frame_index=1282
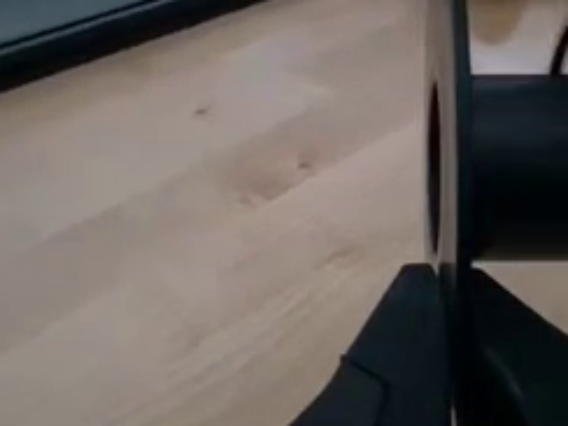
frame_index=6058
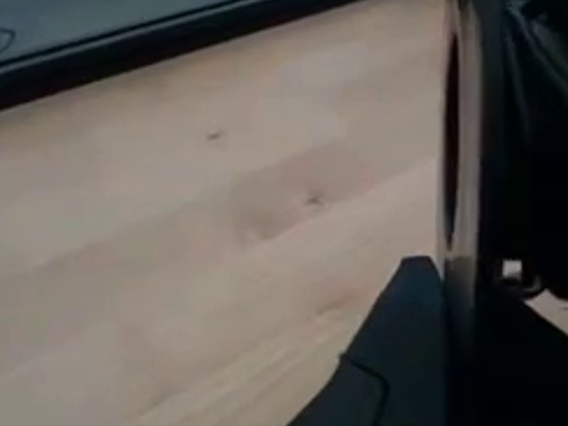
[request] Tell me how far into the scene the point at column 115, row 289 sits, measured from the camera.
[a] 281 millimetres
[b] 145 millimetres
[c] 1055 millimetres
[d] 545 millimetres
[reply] a
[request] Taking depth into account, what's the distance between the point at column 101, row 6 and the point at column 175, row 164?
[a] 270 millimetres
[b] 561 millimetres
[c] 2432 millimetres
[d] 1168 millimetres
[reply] c
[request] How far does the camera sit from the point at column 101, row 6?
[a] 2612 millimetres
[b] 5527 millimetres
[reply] a
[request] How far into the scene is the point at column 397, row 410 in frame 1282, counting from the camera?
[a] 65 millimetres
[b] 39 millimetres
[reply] a
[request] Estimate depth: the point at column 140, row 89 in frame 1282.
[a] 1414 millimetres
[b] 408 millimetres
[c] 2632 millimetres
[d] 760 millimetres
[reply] b
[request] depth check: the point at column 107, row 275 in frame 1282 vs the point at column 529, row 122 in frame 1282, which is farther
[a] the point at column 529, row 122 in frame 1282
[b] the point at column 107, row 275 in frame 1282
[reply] b
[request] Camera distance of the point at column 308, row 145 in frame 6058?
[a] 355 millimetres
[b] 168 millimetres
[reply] a
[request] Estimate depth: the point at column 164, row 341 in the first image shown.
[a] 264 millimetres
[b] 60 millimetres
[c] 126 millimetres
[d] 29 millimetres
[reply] a
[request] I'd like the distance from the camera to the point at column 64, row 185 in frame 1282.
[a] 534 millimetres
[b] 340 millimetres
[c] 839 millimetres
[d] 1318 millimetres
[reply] b
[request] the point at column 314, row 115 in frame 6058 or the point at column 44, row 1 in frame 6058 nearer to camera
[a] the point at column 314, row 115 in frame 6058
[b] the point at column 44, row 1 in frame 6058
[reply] a
